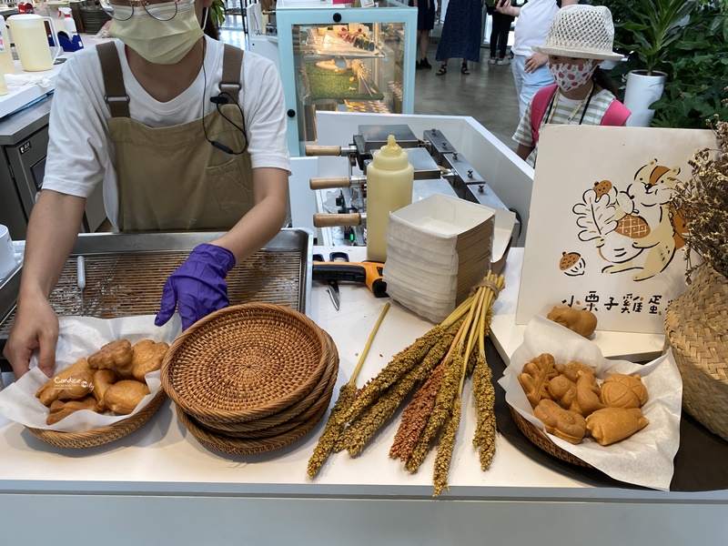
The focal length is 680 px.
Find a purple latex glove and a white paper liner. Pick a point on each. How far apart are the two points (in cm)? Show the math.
Purple latex glove: pixel (197, 286), depth ≈ 94.2 cm
White paper liner: pixel (658, 409), depth ≈ 81.3 cm
Offset across the image ≈ 60.2 cm
Depth offset = 94.2 - 81.3 = 12.9 cm
Straight-line distance = sqrt(offset across the image^2 + depth offset^2) = sqrt(60.2^2 + 12.9^2) = 61.6 cm
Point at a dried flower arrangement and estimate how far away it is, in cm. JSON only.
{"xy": [429, 399], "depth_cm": 84.8}
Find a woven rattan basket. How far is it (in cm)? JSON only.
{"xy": [244, 363], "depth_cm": 83.2}
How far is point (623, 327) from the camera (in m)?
0.992
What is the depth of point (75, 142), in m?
1.113
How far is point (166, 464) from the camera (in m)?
0.819
